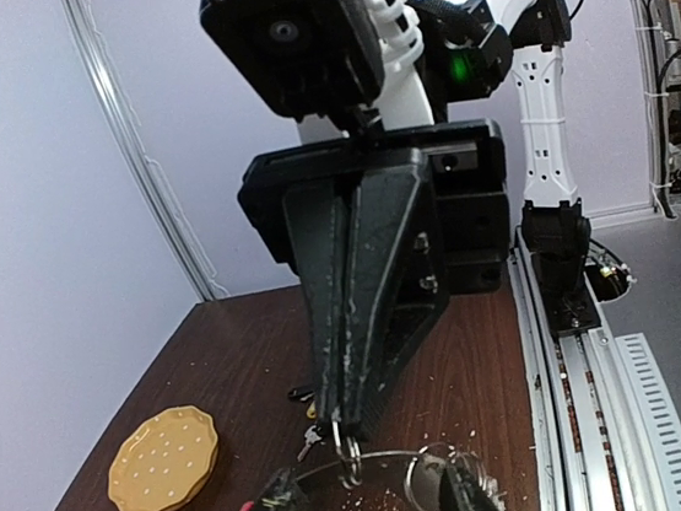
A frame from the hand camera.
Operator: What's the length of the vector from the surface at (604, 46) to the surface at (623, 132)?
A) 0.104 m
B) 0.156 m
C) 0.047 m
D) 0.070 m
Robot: B
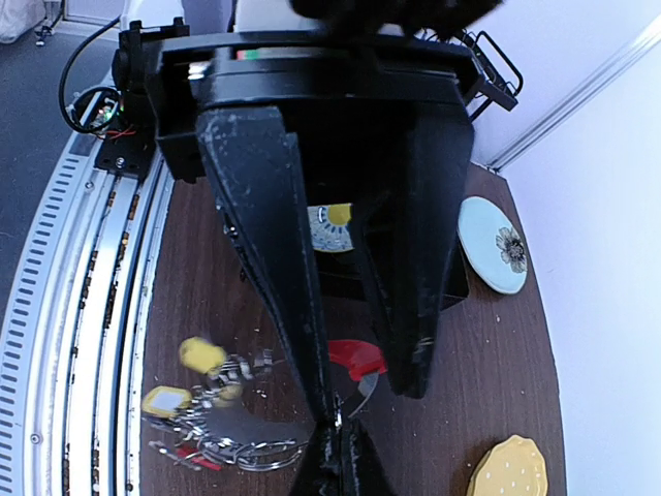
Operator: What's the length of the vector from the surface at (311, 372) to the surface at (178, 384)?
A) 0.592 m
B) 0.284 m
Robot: B
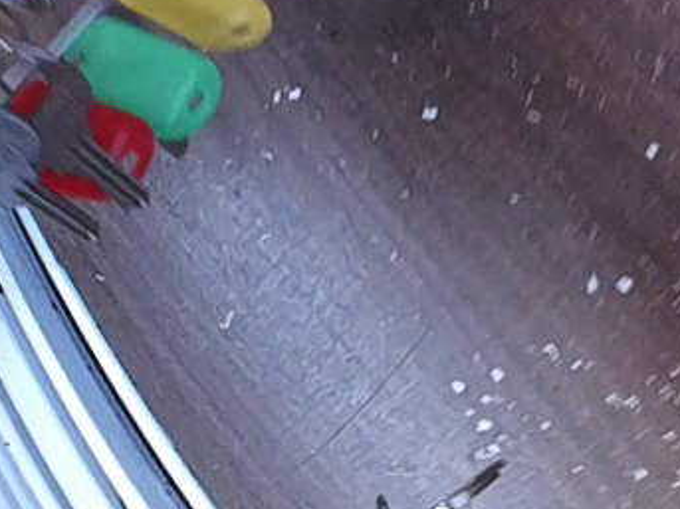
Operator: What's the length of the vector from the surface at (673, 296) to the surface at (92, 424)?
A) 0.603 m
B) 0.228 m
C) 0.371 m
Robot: B
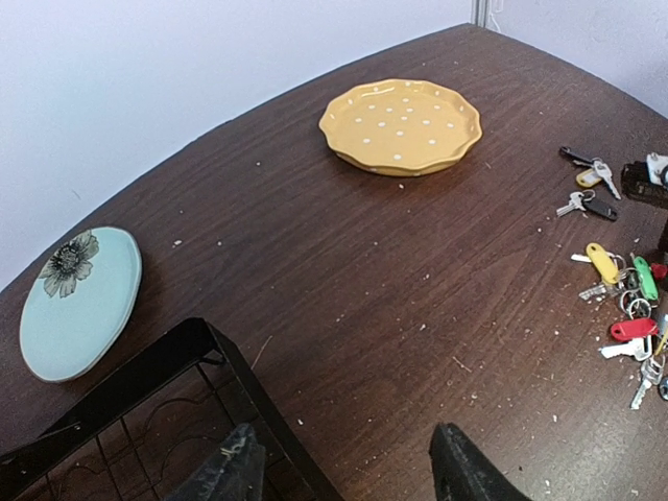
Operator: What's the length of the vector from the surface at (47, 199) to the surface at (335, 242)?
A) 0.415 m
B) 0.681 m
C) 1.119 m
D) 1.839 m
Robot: A
